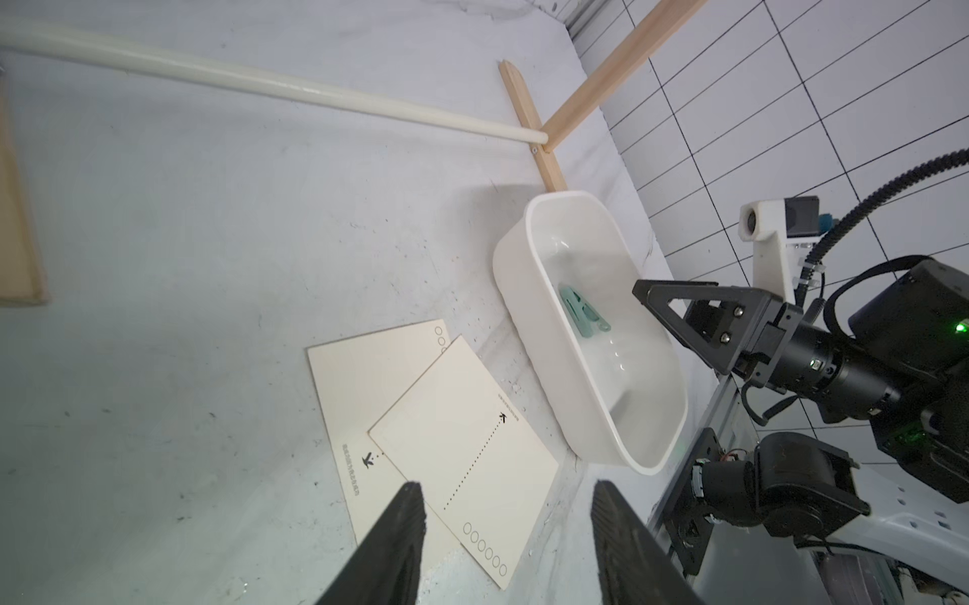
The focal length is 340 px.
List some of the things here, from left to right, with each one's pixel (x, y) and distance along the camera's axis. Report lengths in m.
1. cream card: [357, 380], 0.210 m
2. cream card: [476, 461], 0.247 m
3. green clothespin: [583, 315], 0.366 m
4. white plastic bin: [617, 396], 0.383 m

